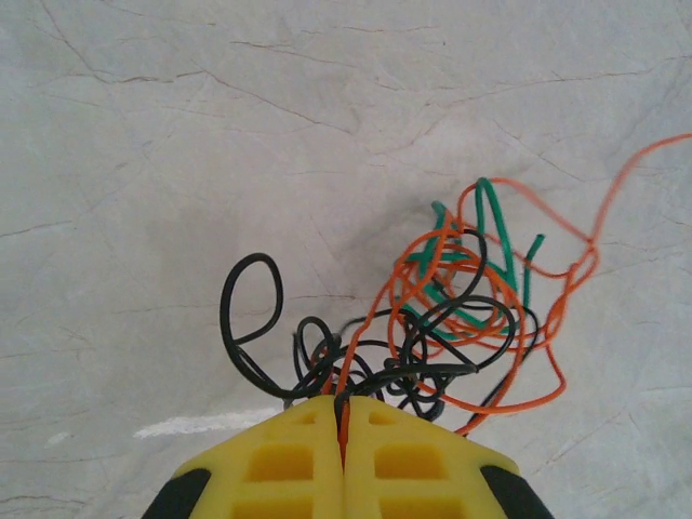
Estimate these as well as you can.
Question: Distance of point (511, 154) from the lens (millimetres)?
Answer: 198 mm

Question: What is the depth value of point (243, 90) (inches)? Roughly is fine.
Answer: 6 in

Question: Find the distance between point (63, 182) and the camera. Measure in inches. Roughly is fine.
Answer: 6 in

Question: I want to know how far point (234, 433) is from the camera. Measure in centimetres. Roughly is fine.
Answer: 16 cm

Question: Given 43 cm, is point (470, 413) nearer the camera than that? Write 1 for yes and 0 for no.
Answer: 1

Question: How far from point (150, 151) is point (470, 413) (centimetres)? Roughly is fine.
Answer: 18 cm

